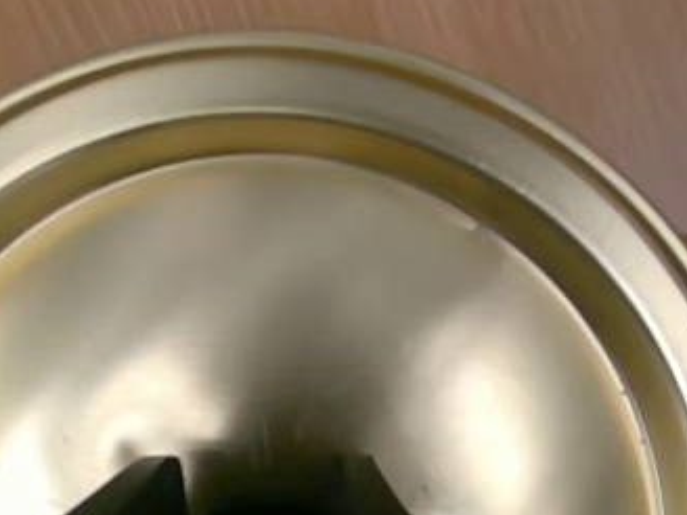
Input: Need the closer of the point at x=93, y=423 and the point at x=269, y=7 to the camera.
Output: point at x=93, y=423
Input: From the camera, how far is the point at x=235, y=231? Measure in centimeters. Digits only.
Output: 14.6
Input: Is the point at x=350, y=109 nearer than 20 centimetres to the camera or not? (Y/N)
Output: Y
